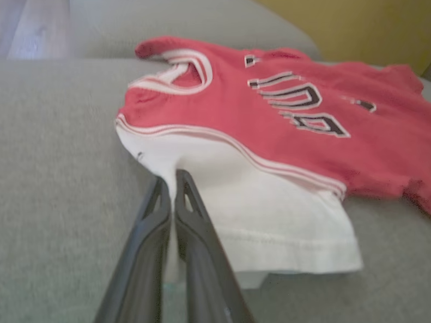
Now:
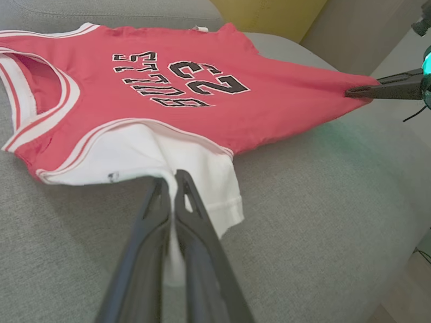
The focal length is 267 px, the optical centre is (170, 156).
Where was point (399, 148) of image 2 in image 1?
out of view
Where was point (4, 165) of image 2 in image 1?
[16, 204]
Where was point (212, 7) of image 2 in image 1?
[307, 39]
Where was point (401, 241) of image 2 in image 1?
out of view
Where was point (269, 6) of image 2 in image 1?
[380, 35]
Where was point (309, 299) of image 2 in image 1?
out of view
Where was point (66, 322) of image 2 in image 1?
out of view
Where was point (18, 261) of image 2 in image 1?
out of view
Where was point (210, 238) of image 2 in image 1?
on the gripper
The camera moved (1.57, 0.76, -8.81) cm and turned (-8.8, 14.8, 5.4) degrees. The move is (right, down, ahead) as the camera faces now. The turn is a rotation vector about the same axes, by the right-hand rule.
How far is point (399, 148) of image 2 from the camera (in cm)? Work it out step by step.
Match in image 1: out of view, so can't triangulate
Depth ~ 43.5 cm
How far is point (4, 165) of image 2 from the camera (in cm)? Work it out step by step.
Match in image 1: (16, 204)
Lens distortion: small
Without the rotation = (16, 204) rotated by (8.8, -14.8, -5.4) degrees = (-85, 189)
Shift in x = -85 - 4 = -89 px
Pixels from centre = -85 - 170 = -255 px
Depth = (focal length * move right - pixels from centre * move ahead) / shift = (267 * 1.57 - (-255) * (-8.81)) / (-89) = (419.19 - 2246.55) / (-89) = -1827.36 / (-89) = 20.5 cm
